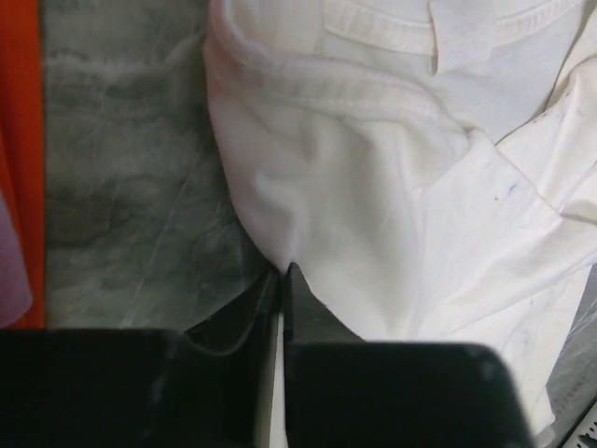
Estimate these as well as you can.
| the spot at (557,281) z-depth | 22.7 centimetres. |
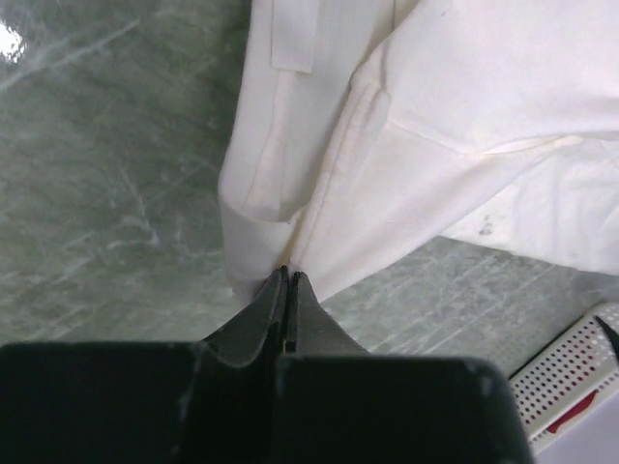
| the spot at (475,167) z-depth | 24.4 centimetres. |
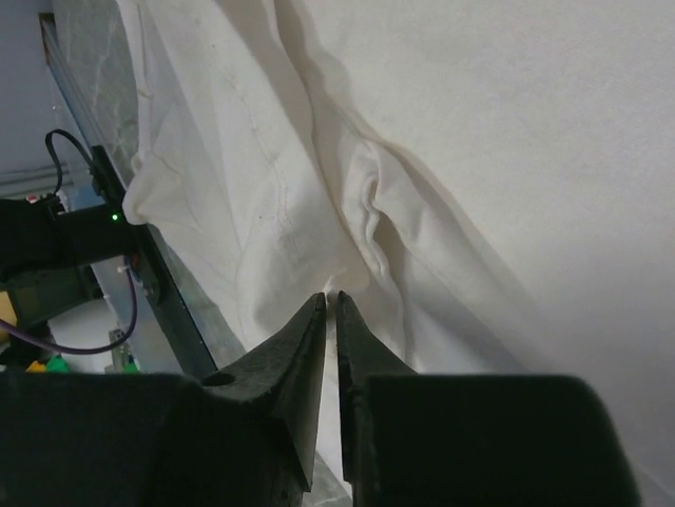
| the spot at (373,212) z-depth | 13.4 centimetres. |
